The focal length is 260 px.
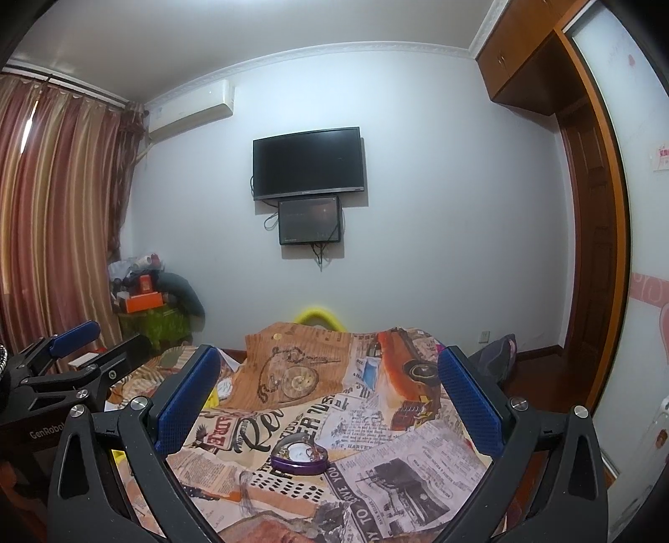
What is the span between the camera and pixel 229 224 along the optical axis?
5.766ft

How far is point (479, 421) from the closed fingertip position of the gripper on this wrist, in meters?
0.082

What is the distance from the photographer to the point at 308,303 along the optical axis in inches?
69.08

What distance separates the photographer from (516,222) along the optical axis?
57.61 inches

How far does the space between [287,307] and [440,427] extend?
142.9 centimetres

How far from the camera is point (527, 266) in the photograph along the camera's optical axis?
148.9 centimetres

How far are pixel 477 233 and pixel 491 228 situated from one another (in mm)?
118

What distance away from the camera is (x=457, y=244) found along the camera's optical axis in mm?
1557

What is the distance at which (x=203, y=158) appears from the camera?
5.657 ft

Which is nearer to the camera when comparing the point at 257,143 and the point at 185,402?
the point at 185,402

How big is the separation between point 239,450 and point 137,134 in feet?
8.809

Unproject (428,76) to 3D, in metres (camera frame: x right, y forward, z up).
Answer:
(0.775, 1.397, 1.511)

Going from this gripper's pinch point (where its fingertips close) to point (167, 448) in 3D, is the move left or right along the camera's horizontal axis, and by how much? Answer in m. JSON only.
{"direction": "left", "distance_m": 0.058}

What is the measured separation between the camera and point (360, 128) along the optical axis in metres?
1.544

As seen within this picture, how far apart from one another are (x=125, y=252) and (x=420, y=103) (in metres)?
2.756

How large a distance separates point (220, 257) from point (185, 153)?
966 millimetres

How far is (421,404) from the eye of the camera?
0.667 meters

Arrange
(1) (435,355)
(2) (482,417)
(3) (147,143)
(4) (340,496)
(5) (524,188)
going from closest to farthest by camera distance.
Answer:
(2) (482,417) < (4) (340,496) < (1) (435,355) < (5) (524,188) < (3) (147,143)

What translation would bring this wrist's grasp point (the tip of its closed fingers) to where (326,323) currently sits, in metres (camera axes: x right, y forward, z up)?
(0.003, 1.606, -0.285)

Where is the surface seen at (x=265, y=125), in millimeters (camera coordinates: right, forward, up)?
(-443, 1627, 1106)

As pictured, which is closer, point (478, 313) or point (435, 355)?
point (435, 355)

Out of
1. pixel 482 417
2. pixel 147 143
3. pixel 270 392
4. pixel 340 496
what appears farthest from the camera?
pixel 147 143

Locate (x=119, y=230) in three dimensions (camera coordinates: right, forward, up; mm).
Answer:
(-1866, 1751, 410)

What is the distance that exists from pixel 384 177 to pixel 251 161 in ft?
3.091

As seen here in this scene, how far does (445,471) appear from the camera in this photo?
1.036 ft

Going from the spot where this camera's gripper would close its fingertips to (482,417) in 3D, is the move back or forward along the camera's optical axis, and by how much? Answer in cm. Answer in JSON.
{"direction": "back", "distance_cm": 5.4}
